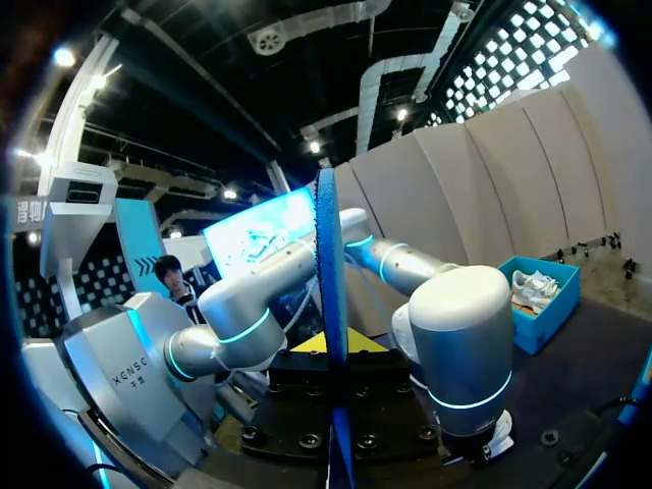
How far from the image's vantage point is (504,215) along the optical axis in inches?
72.72

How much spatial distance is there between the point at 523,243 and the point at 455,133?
1.444m

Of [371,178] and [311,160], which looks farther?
[311,160]

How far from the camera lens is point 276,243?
180.6cm

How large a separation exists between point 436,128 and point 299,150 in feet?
14.668

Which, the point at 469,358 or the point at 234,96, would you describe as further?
the point at 234,96

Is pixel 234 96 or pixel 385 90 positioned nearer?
pixel 234 96

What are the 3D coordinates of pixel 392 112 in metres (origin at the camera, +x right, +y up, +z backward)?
(1.452, 3.862, -4.976)

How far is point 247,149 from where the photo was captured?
435.4cm

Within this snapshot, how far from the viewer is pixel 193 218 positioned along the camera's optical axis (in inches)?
185.33

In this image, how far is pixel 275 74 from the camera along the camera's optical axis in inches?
115.90

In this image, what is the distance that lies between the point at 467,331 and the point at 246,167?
19.759 feet

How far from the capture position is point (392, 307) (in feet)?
6.799

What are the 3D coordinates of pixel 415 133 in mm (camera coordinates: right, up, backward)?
(670, 1052, -1646)

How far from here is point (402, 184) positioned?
5.945 ft

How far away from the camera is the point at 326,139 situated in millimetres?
5403

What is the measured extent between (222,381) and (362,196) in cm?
187.1
